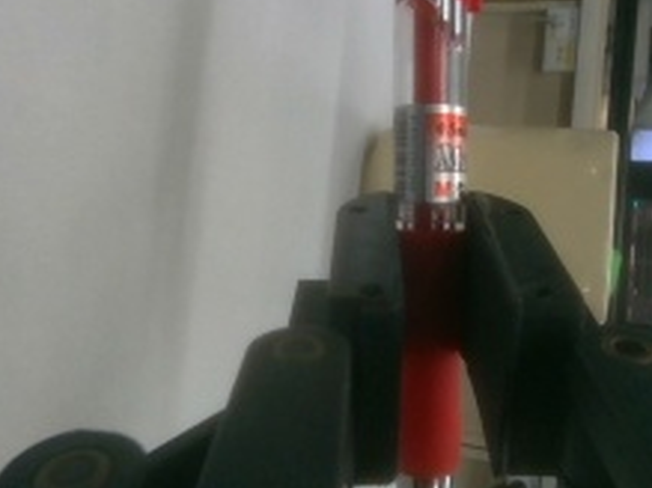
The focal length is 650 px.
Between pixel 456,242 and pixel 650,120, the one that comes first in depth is pixel 456,242.
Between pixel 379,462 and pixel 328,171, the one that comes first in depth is pixel 379,462.
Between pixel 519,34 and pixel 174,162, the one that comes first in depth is pixel 174,162.
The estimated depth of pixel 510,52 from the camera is one thousand five hundred forty-eight millimetres.
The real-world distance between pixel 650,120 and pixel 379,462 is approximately four thousand one hundred ninety-six millimetres.
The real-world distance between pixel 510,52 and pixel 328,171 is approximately one thousand four hundred thirty-two millimetres.
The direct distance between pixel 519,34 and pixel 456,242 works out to one thousand six hundred two millimetres.
